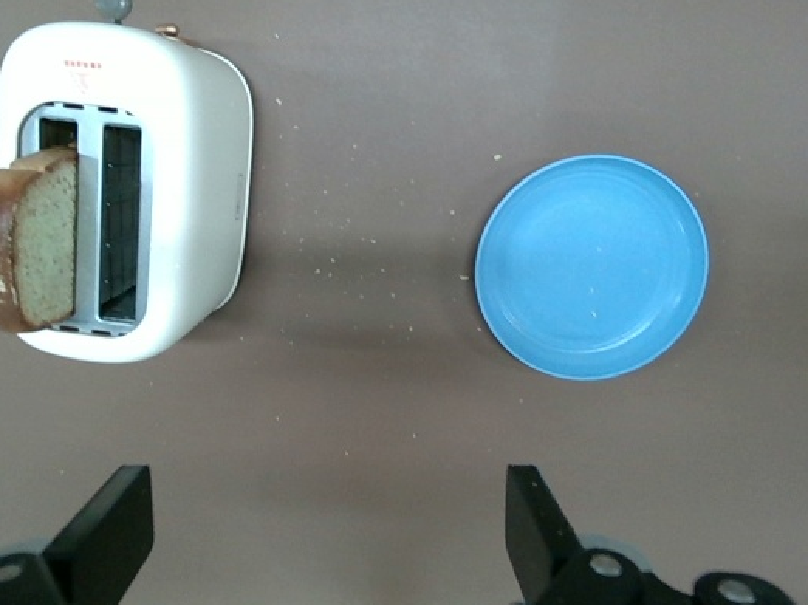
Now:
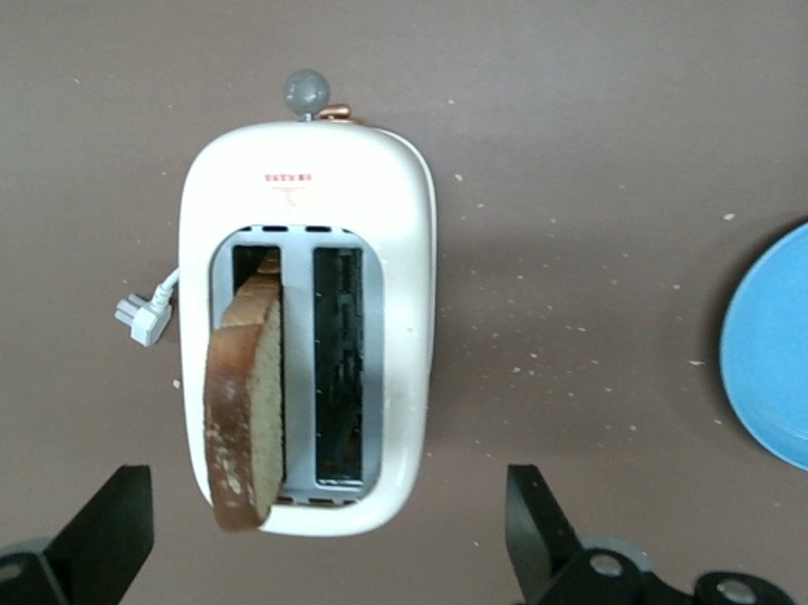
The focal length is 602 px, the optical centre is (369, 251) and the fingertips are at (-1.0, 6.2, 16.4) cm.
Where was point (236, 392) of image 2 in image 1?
[4, 212]
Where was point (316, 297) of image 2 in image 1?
[106, 167]
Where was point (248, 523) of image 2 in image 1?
[16, 322]
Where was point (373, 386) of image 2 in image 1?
[144, 240]
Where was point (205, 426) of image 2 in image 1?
out of view
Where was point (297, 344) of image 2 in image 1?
[88, 202]
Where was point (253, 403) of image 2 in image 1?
[22, 226]
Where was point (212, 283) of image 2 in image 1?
[21, 147]
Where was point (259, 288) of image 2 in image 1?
[54, 151]
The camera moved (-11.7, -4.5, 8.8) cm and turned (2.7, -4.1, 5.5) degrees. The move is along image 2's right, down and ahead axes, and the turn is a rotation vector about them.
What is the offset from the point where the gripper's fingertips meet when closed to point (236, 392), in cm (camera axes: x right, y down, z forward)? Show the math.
In image 1: (4, 212)
Lens distortion: small
With the camera's turn undone = (4, 212) rotated by (-2.7, 4.1, -5.5) degrees = (60, 273)
Parallax in x = 60 - 236 = -176 px
Pixels from centre = 60 - 369 = -309 px
Depth = (focal length × move right - pixels from centre × move ahead) / parallax = (602 × (-11.7) - (-309) × 8.8) / (-176) = (-7043.4 - (-2719.2)) / (-176) = -4324.2 / (-176) = 24.6 cm
Right of the camera = (x - centre x) × depth / focal length = (236 - 369) × 24.6 / 602 = -5.4 cm
Down from the camera = (y - centre y) × depth / focal length = (392 - 251) × 24.6 / 602 = 5.8 cm
From the fingertips = (right, down, depth) - fingertips = (-5.4, 5.8, 24.6) - (-1.0, 6.2, 16.4) = (-4.4, -0.4, 8.2) cm
Between the fingers? no
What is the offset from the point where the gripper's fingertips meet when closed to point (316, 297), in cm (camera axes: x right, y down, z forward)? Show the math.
In image 1: (106, 167)
Lens distortion: small
With the camera's turn undone = (106, 167) rotated by (-2.7, 4.1, -5.5) degrees = (152, 220)
Parallax in x = 152 - 316 = -164 px
Pixels from centre = 152 - 369 = -217 px
Depth = (focal length × move right - pixels from centre × move ahead) / parallax = (602 × (-11.7) - (-217) × 8.8) / (-164) = (-7043.4 - (-1909.6)) / (-164) = -5133.8 / (-164) = 31.3 cm
Right of the camera = (x - centre x) × depth / focal length = (316 - 369) × 31.3 / 602 = -2.8 cm
Down from the camera = (y - centre y) × depth / focal length = (297 - 251) × 31.3 / 602 = 2.4 cm
From the fingertips = (right, down, depth) - fingertips = (-2.8, 2.4, 31.3) - (-1.0, 6.2, 16.4) = (-1.8, -3.8, 14.9) cm
Between the fingers? no
